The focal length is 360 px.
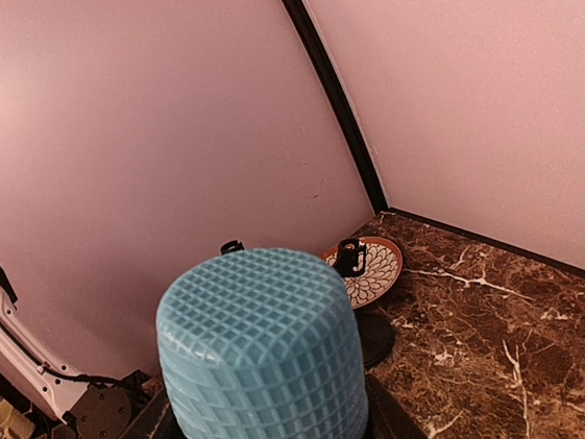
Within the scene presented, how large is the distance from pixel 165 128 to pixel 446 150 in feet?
1.761

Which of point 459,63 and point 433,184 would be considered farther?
point 433,184

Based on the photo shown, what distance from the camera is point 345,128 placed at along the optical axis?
32.38 inches

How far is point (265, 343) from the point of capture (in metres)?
0.054

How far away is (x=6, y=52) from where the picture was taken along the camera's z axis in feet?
1.495

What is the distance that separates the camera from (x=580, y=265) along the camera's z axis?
0.466m

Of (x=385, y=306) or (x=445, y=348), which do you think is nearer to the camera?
(x=445, y=348)

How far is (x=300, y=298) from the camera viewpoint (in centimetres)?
6.3

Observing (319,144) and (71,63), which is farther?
(319,144)

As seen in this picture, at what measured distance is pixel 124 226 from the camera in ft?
2.118

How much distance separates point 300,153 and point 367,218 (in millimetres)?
268

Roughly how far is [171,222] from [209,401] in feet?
2.216

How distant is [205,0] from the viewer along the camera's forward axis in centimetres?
61.5

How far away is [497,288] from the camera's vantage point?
1.703ft

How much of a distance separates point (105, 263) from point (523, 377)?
73.8 centimetres

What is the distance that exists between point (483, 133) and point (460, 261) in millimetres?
233

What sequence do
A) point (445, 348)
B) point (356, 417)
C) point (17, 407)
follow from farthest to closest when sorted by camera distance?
point (17, 407)
point (445, 348)
point (356, 417)

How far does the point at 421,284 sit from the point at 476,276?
0.100 meters

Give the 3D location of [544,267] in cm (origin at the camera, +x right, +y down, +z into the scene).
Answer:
(42.6, 8.2, 49.8)

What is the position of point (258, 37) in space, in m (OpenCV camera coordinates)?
(-0.069, -0.385, 0.686)

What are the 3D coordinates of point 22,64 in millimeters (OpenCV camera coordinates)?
(-489, -283, 478)

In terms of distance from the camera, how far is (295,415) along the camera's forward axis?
0.056 meters

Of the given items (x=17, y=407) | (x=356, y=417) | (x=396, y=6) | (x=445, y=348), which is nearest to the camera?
(x=356, y=417)
